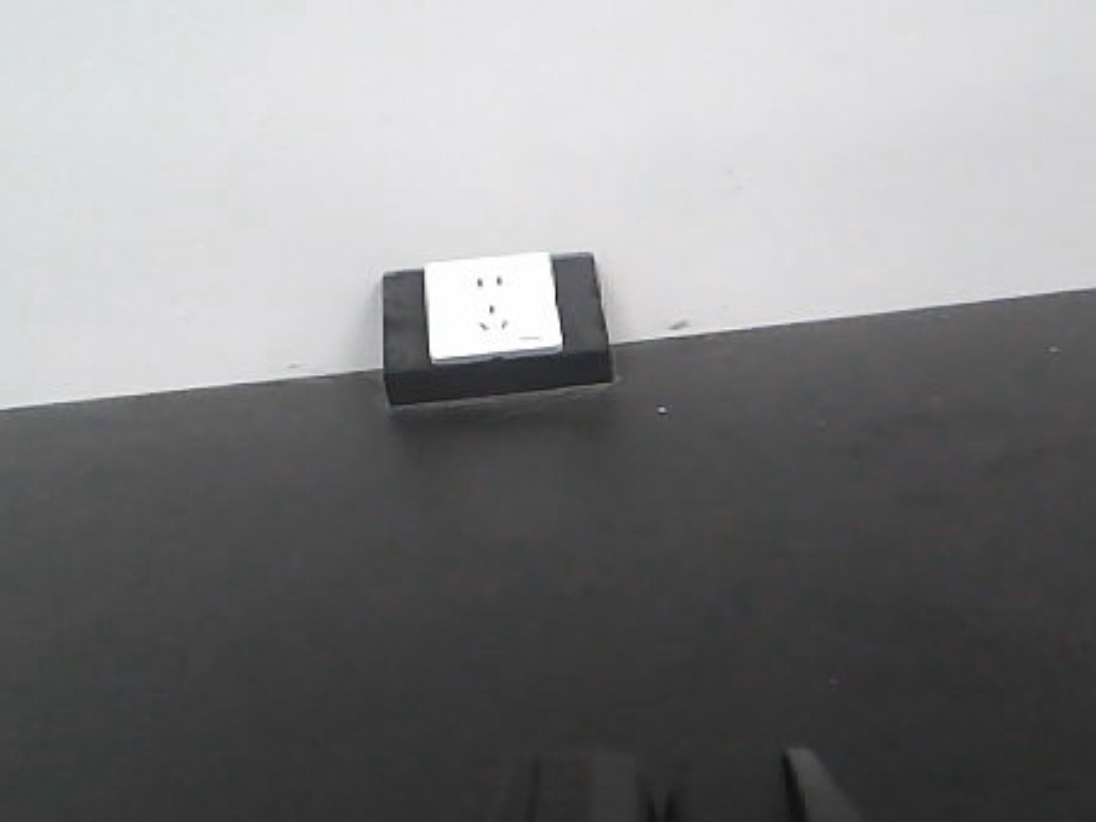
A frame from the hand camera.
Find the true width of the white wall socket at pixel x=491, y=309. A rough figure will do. Approximately 3 inches.
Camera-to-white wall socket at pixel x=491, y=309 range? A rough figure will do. About 30 inches.
